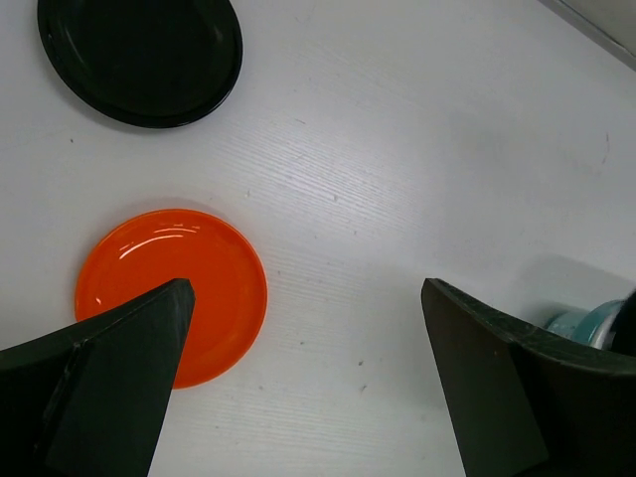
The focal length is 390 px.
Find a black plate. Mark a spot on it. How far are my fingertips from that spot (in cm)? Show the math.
Where the fingertips would meet: pixel (305, 286), depth ≈ 14.9 cm
Black plate: pixel (153, 64), depth ≈ 32.2 cm
Forward = object depth − fingertip depth = 32.2 − 14.9 = 17.3 cm
Right of the fingertips ≈ -13.4 cm
Down from the fingertips ≈ -16.7 cm
Total distance = √(forward² + right² + down²) = √(17.3² + (-13.4)² + (-16.7)²) = 27.5 cm
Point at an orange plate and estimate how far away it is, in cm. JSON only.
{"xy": [157, 247], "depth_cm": 32.7}
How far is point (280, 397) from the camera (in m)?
0.376
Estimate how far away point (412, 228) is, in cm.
42.8
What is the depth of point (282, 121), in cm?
37.1
